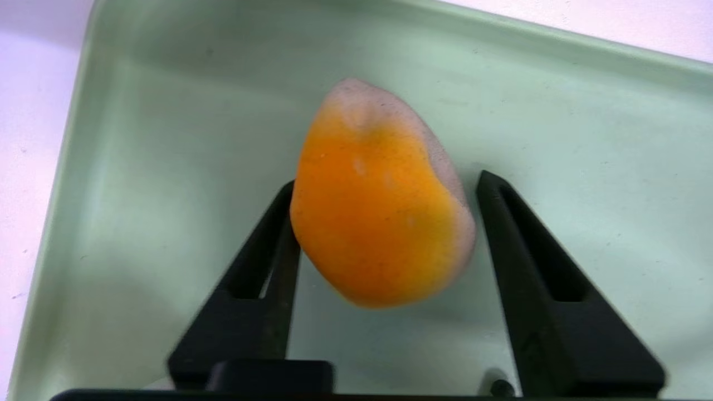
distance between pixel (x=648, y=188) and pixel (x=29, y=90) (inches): 9.2
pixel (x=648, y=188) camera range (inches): 4.6
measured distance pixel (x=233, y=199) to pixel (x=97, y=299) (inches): 2.8
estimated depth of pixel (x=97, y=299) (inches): 5.6
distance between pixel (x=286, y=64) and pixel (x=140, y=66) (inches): 2.2
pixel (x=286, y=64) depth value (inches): 5.1
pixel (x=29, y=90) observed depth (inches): 5.7
